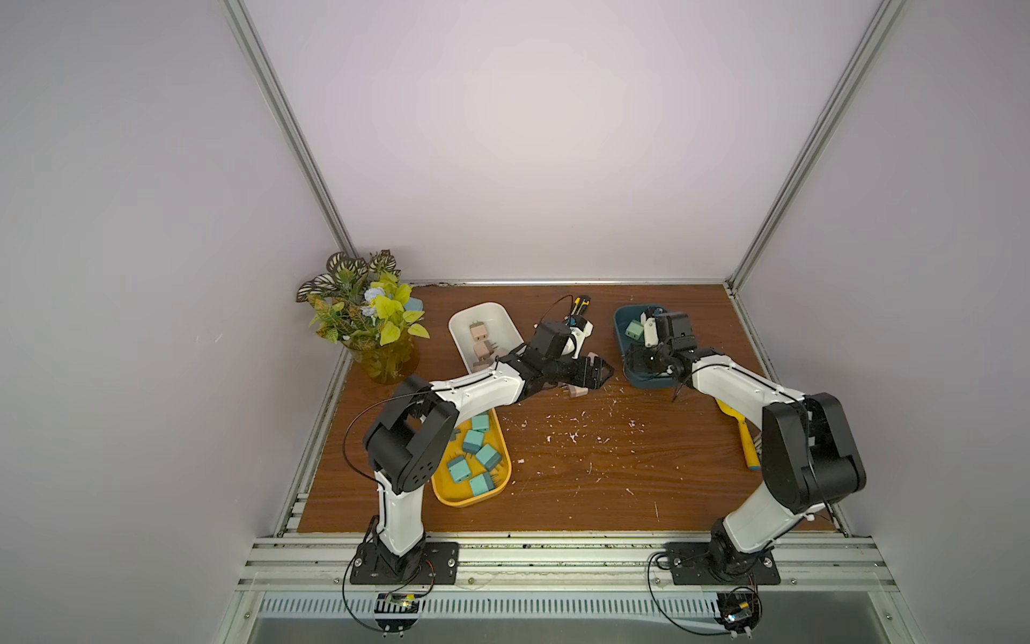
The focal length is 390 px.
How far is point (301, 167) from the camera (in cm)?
92.6
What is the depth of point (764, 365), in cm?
109.1
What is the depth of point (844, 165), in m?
0.916
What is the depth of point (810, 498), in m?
0.462
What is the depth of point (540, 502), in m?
0.826
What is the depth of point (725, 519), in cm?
65.8
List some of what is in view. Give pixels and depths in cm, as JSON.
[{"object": "teal plug", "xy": [488, 457], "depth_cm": 85.6}, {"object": "teal plug", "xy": [473, 440], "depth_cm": 88.7}, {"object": "potted green plant", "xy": [365, 306], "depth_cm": 84.8}]
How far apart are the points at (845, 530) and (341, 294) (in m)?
1.237
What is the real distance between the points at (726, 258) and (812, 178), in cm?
29.2
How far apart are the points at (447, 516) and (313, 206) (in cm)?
82.6
